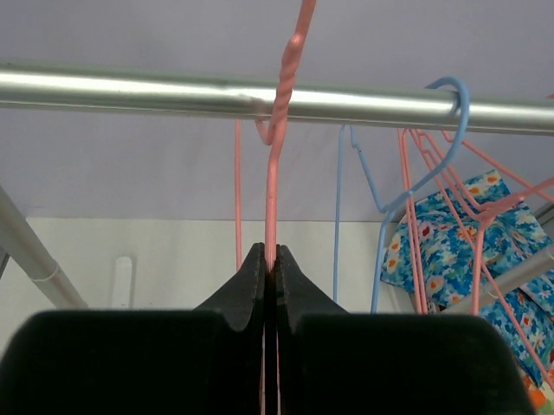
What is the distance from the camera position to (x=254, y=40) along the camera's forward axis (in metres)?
0.412

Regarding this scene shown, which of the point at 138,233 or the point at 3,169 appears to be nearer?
the point at 3,169

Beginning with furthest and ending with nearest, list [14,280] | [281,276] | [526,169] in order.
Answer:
[526,169], [14,280], [281,276]

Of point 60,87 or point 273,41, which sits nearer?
point 60,87

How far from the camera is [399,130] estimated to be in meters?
0.559

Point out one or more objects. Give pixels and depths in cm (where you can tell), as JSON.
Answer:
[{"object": "bare pink wire hanger", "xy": [271, 199]}, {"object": "metal rail", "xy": [129, 91], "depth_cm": 13.8}]

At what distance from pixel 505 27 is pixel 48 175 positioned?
2.400 feet

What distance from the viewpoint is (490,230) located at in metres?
0.613

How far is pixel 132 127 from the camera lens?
1.673 ft

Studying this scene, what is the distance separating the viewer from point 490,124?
6.80 inches

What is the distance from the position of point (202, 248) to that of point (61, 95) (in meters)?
0.580

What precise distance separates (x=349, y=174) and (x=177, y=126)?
0.324 meters

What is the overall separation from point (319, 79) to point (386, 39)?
0.098 metres

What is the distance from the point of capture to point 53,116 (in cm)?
48.4

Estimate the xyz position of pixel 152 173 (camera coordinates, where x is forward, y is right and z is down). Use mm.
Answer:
(597, -223, -66)

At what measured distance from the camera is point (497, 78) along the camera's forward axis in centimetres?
49.3

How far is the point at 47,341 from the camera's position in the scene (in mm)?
32

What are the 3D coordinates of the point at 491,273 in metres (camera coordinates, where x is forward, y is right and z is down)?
(0.595, 0.379, 0.112)
